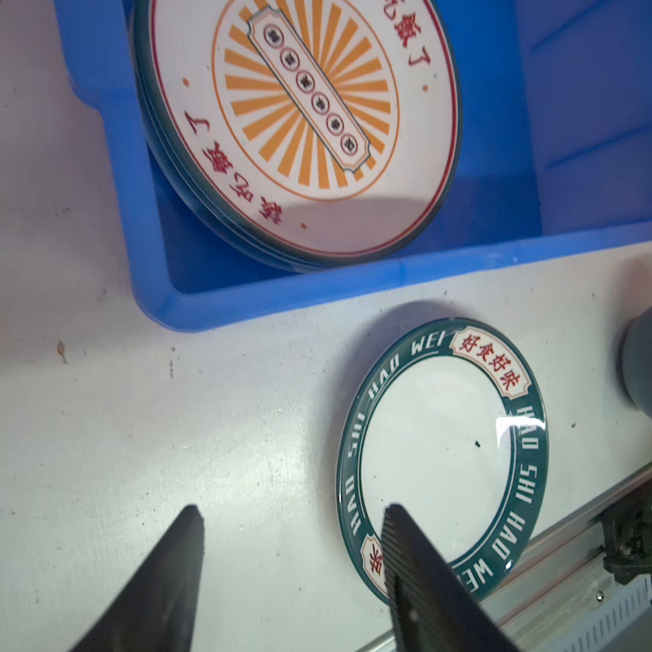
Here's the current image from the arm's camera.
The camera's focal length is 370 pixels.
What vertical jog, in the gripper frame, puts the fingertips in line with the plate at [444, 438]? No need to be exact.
You'd move 117 mm down.

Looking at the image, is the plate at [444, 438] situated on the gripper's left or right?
Hmm, right.

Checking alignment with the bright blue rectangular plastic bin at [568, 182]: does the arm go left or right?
I'm going with right.

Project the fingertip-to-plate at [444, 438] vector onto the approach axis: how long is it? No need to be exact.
Estimated 153 mm.

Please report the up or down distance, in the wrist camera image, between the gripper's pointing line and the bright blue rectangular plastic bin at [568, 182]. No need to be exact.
Jog 47 mm up.

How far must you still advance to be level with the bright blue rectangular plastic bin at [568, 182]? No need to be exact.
261 mm ahead.

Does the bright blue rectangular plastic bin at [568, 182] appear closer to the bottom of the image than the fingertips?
No.

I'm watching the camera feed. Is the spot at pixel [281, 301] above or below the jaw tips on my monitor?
The spot at pixel [281, 301] appears above the jaw tips in the picture.

